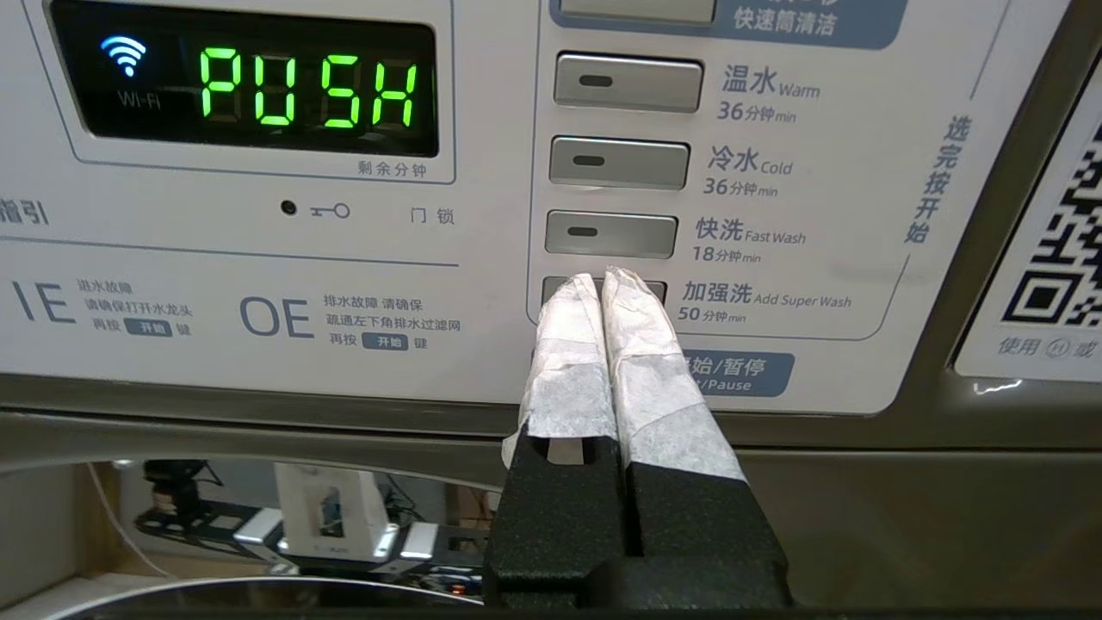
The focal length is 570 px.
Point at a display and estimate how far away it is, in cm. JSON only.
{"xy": [185, 76], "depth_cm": 11.4}
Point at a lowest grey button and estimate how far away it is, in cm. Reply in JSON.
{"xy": [583, 233], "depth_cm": 13.0}
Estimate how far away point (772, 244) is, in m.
0.13
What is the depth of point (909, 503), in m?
0.18
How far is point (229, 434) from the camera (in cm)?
15.5
